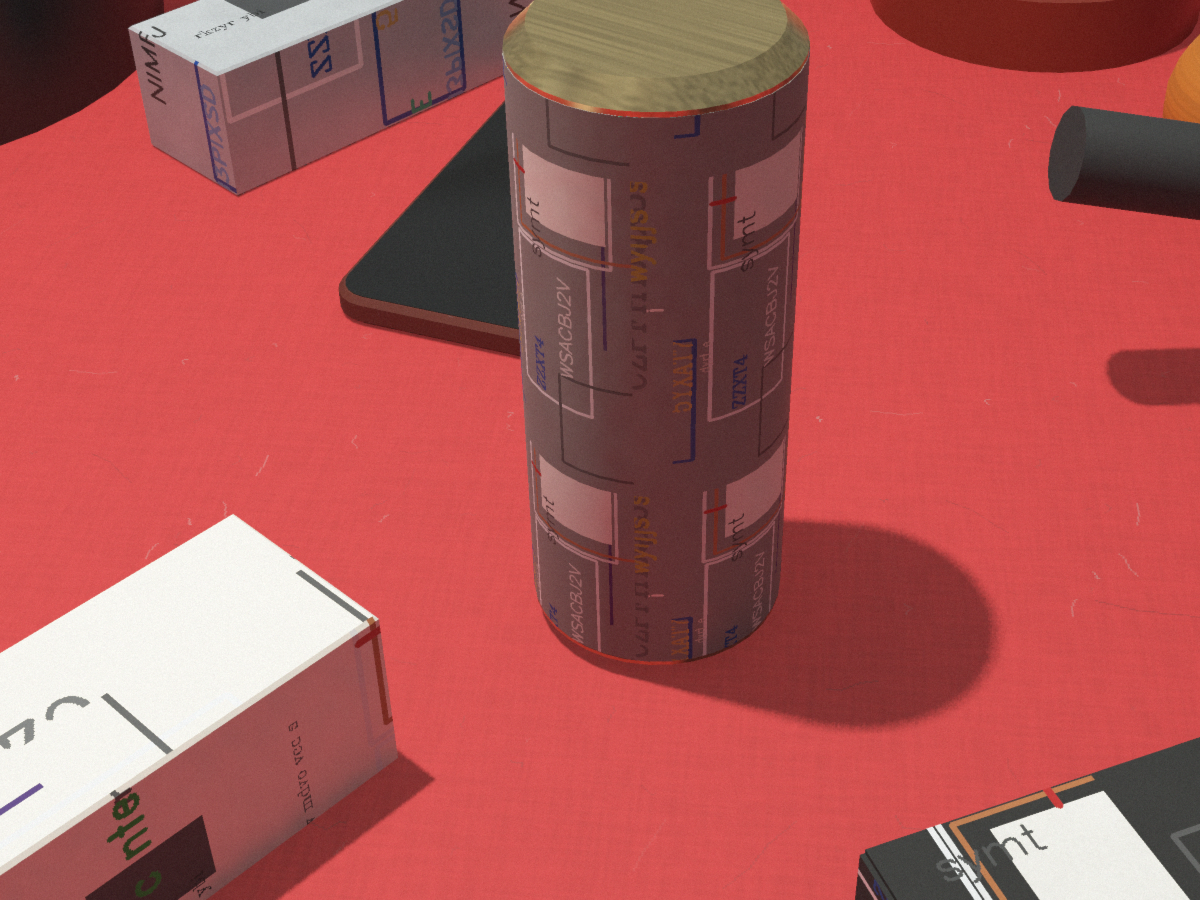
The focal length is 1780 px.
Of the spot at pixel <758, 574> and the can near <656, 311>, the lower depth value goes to the can near <656, 311>.
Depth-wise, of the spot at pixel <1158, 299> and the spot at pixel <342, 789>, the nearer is the spot at pixel <342, 789>.
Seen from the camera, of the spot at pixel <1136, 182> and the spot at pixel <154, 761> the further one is the spot at pixel <1136, 182>.
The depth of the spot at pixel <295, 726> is 32 centimeters.
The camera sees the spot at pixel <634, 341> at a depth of 31 centimeters.
